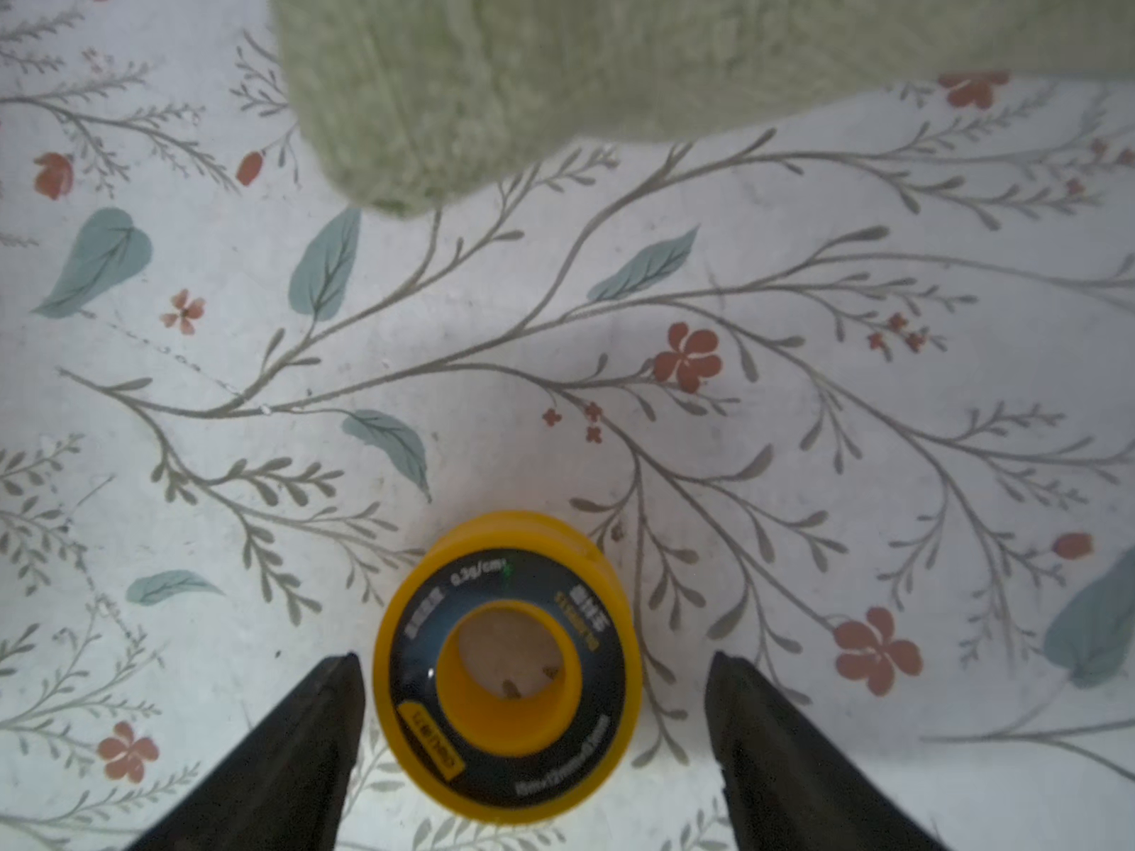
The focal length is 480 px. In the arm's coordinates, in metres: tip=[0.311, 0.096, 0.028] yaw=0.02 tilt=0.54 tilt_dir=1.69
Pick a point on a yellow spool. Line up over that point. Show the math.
Yellow spool: pixel (507, 760)
Where the gripper would land: (539, 653)
Error right in the picture: about -0.005 m
Error up in the picture: about -0.013 m
Picture right, in the arm's axes = (cos(yaw), sin(yaw)) = (cos(0.02), sin(0.02)) = (1.000, 0.020)
Picture up, in the arm's axes = (-sin(yaw), cos(yaw)) = (-0.020, 1.000)
Move = error right * picture right + error up * picture up = -0.005 * (1.000, 0.020) + (-0.013) * (-0.020, 1.000) = (-0.005, -0.013) m
Goal = tip + move = (0.311, 0.096) + (-0.005, -0.013) = (0.306, 0.083) m
Length of the move = sqrt((-0.005)^2 + (-0.013)^2) = 0.014 m
Lined up before moving (within 0.02 m)? 0.014 < 0.02, so yes
